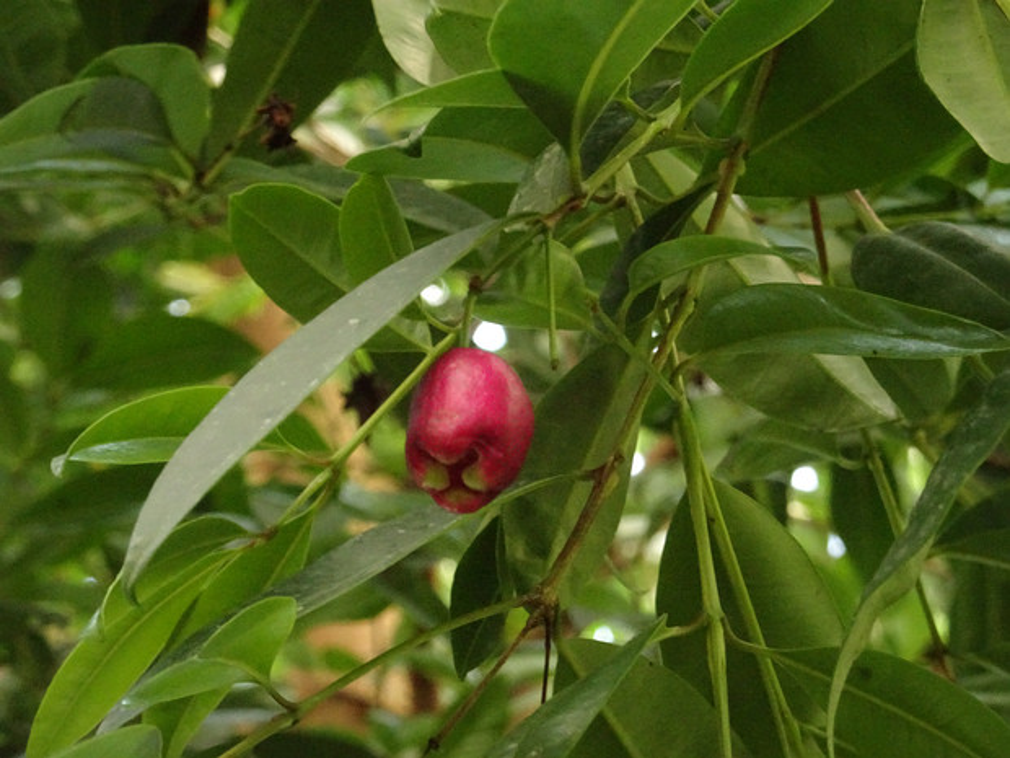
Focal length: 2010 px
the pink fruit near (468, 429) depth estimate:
36.9 cm
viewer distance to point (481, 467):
37.4 cm
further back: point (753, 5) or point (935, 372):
Point (935, 372)
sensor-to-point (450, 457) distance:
37.1 cm
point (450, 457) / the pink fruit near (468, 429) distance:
0.6 cm
